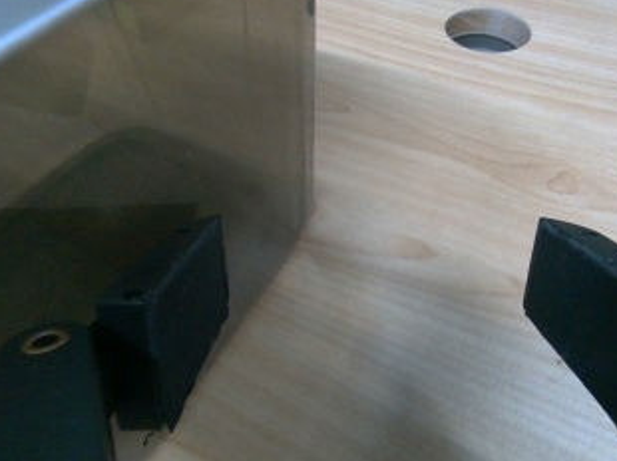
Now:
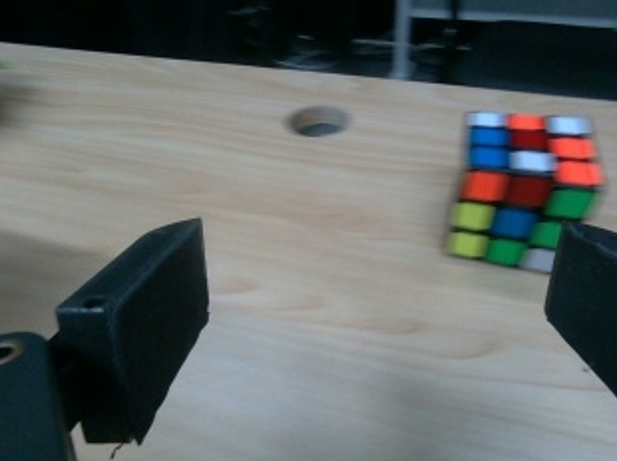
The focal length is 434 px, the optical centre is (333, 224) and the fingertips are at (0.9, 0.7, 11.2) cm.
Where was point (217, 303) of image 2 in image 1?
[386, 270]
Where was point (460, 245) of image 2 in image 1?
out of view
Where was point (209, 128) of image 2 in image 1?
[345, 26]
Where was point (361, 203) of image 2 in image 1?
[563, 153]
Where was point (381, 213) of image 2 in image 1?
[594, 171]
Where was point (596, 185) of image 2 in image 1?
out of view
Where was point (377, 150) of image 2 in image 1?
[574, 78]
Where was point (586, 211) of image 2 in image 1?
out of view
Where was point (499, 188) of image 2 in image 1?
out of view
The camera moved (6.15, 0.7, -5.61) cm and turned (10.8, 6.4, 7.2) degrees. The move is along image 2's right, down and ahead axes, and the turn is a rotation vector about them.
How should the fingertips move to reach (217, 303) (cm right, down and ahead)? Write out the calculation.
Match in image 1: (386, 270)
Lens distortion: small
Corrected for the turn = (386, 270) rotated by (-10.8, -6.4, -7.2) degrees = (349, 350)
Disparity in x = 349 − 217 = 132 px
Pixels from centre = 349 − 333 = 16 px
Depth = (focal length × move right − pixels from centre × move ahead) / disparity = (434 × 6.15 − 16 × (-5.61)) / 132 = (2669.1 − (-89.76)) / 132 = 2758.86 / 132 = 20.9 cm
Right of the camera = (x − centre x) × depth / focal length = (217 − 333) × 20.9 / 434 = -5.6 cm
Down from the camera = (y − centre y) × depth / focal length = (303 − 224) × 20.9 / 434 = 3.8 cm
From the fingertips = (right, down, depth) − fingertips = (-5.6, 3.8, 20.9) − (0.9, 0.7, 11.2) = (-6.5, 3.1, 9.7) cm
Between the fingers? no
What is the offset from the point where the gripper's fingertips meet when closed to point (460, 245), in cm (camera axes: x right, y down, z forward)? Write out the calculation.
Match in image 1: out of view, so can't triangulate
Depth by eye ≈ 21.8 cm
Right of the camera = (x − centre x) × depth / focal length = (460 − 333) × 21.8 / 434 = 6.4 cm
Down from the camera = (y − centre y) × depth / focal length = (245 − 224) × 21.8 / 434 = 1.1 cm
From the fingertips = (right, down, depth) − fingertips = (6.4, 1.1, 21.8) − (0.9, 0.7, 11.2) = (5.5, 0.4, 10.6) cm
Between the fingers? no
